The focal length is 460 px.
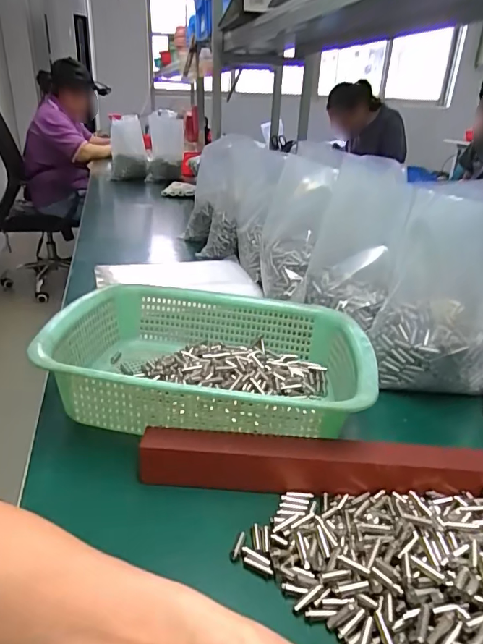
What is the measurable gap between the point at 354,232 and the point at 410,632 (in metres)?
0.44

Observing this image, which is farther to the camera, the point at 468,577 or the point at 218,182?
the point at 218,182

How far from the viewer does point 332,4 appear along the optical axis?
2.559ft

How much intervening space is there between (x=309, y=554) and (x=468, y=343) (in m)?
0.28

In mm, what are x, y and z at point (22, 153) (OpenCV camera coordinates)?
(-1114, -860, 2327)

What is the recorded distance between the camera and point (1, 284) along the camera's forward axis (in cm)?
261.2

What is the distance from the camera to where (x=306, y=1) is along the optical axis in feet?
2.90

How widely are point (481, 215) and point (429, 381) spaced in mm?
179

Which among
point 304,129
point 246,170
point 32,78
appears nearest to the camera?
point 246,170

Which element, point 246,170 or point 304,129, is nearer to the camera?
point 246,170

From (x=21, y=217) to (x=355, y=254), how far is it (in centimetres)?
234.0

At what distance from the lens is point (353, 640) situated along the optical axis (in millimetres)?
264

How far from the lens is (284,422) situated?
14.38 inches

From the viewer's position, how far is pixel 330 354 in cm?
52.5

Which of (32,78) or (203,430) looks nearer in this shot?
(203,430)

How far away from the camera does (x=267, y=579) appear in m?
0.30

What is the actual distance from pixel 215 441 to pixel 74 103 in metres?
2.45

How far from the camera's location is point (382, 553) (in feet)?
0.97

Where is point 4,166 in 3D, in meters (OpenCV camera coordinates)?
(-1.156, -0.761, 2.232)

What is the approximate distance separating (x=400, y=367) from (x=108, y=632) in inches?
14.92

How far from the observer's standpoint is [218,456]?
1.160 feet

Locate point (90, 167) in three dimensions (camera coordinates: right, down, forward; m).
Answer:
(-0.802, -0.821, 2.430)

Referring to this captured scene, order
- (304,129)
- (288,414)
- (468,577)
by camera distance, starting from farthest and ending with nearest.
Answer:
1. (304,129)
2. (288,414)
3. (468,577)
